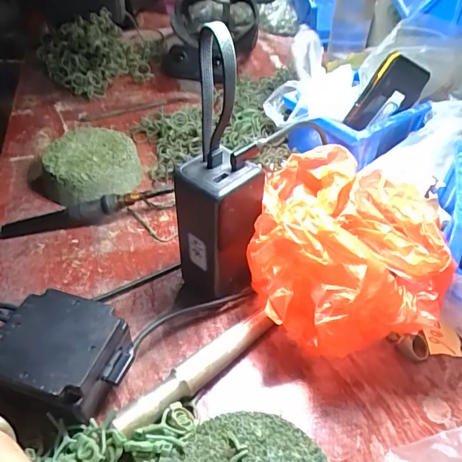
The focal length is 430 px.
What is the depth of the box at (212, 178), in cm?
31.7
